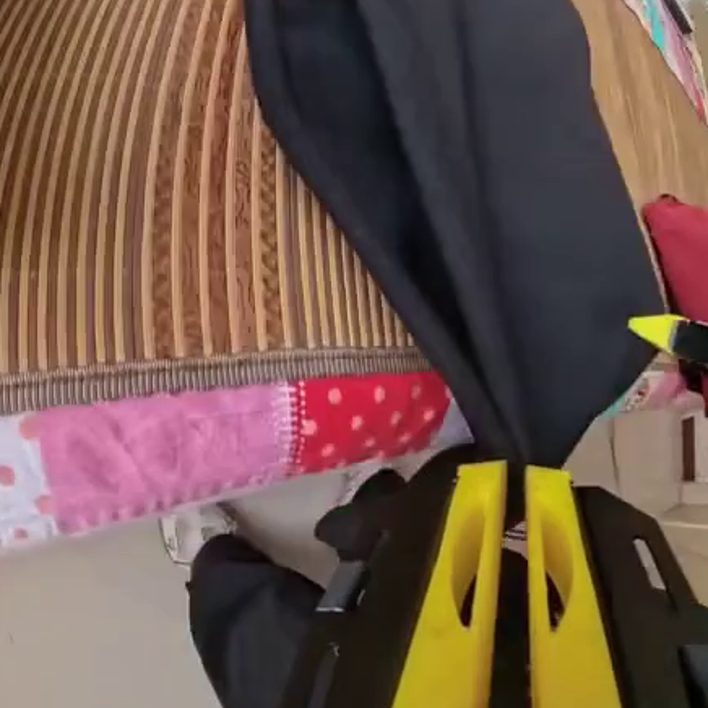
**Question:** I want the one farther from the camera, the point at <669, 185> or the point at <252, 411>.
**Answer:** point at <669, 185>

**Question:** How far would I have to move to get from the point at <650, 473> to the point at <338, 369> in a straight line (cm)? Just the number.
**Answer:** 201.9

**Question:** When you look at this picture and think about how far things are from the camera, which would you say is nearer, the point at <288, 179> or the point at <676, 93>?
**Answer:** point at <288, 179>

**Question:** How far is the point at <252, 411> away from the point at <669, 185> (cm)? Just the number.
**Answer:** 75.8

